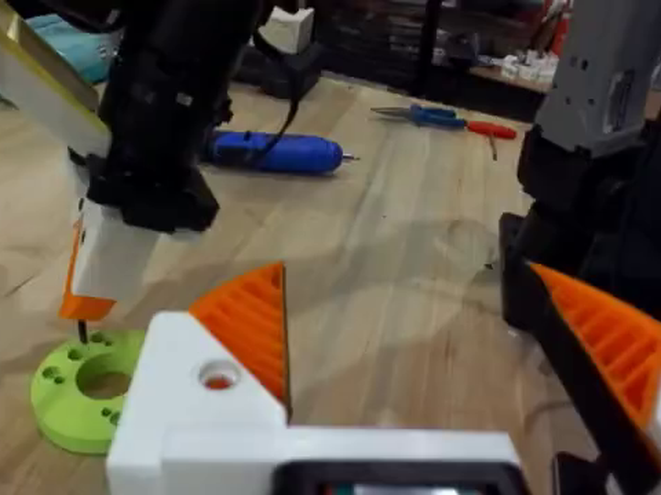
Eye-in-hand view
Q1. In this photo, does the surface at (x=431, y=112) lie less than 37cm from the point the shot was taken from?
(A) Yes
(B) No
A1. B

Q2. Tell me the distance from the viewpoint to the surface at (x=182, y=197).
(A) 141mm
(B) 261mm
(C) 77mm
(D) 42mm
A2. B

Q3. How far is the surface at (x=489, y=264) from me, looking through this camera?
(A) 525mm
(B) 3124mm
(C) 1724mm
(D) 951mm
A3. A

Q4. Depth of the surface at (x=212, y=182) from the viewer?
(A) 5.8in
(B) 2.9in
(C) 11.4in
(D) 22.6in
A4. D

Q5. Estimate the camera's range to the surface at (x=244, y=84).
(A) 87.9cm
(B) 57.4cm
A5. A

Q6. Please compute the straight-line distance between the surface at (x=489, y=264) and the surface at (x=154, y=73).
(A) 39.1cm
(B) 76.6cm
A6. A

